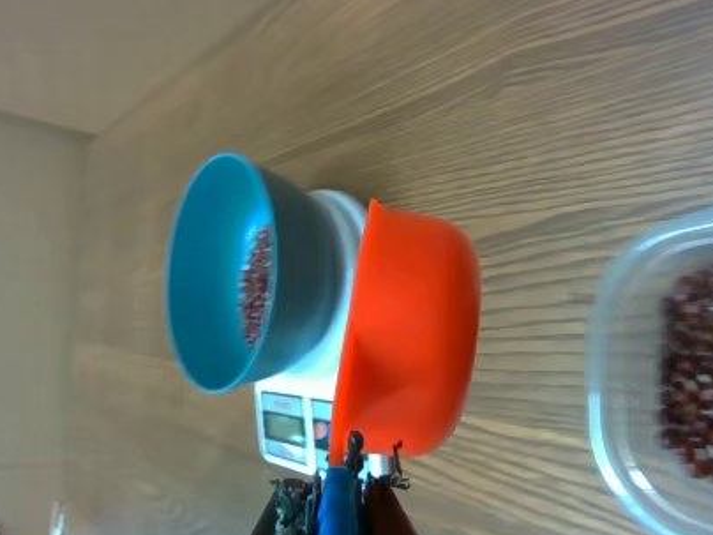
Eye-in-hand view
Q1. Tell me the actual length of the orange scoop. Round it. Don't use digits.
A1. Two inches

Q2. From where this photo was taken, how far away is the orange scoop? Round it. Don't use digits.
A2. Five inches

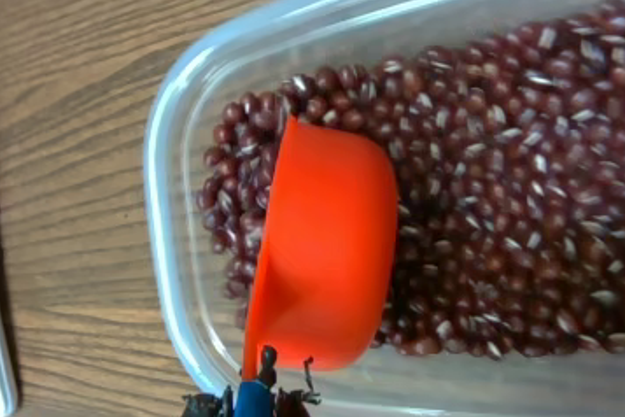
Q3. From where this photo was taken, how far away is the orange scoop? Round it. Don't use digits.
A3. Five inches

